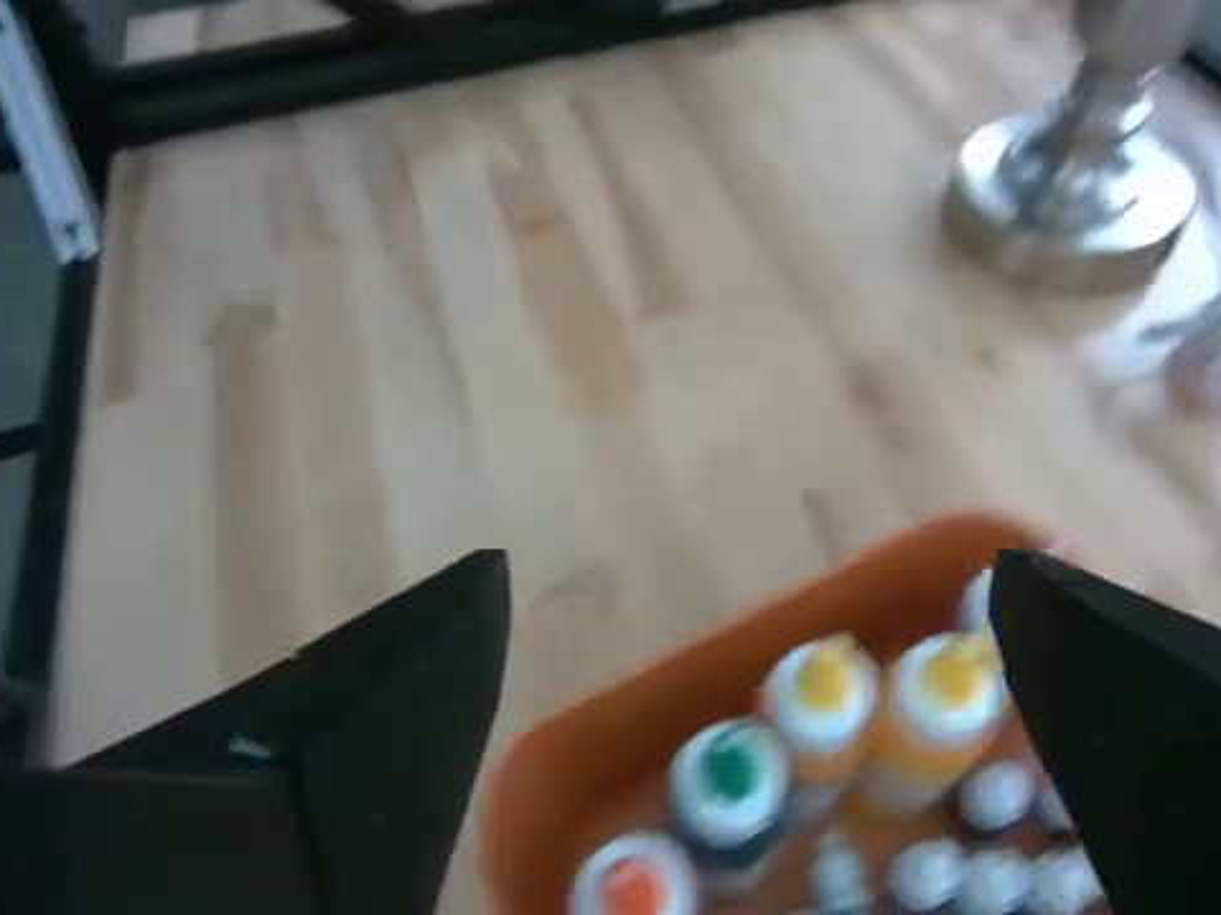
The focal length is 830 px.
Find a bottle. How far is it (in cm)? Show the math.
Position in the image: (942, 684)
Edges: (880, 708), (988, 737)
Size in the image = sqrt((988 - 880)^2 + (737 - 708)^2) = 112 px
Real size ≈ 3.0 cm
Depth = focal length * real size / size in the image = 830 * 3.0 / 112 = 22.2 cm
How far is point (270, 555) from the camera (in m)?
0.36
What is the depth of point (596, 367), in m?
0.43
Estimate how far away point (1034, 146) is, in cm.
45.8
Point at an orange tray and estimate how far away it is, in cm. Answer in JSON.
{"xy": [581, 789], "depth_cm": 27.7}
